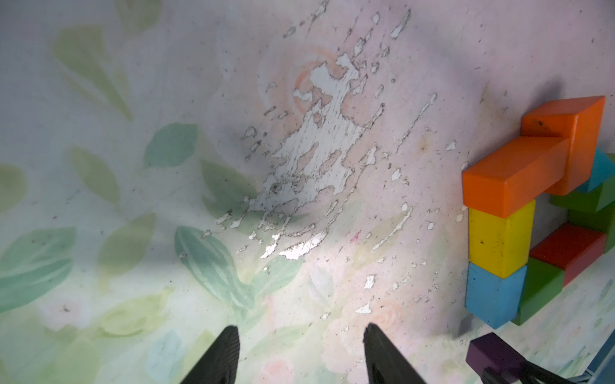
(1) Range to the surface at column 351, row 168?
[1] 5 inches
[2] 9 inches
[3] 24 inches
[4] 14 inches
Solution: [1] 5 inches
(2) Please tell me whether the yellow block @ column 499, row 239 or the surface at column 226, row 290 is farther from the camera.
[1] the yellow block @ column 499, row 239
[2] the surface at column 226, row 290
Solution: [1] the yellow block @ column 499, row 239
(3) Compare the surface at column 63, row 311 with the surface at column 542, row 128: which one is closer to the camera?
[1] the surface at column 542, row 128
[2] the surface at column 63, row 311
Solution: [2] the surface at column 63, row 311
(4) What is the depth value of the surface at column 167, row 15?
[1] 6 inches
[2] 3 inches
Solution: [2] 3 inches
(5) Of the surface at column 442, row 264 and the surface at column 322, row 44, which sits deeper in the scene?
[1] the surface at column 442, row 264
[2] the surface at column 322, row 44
Solution: [1] the surface at column 442, row 264
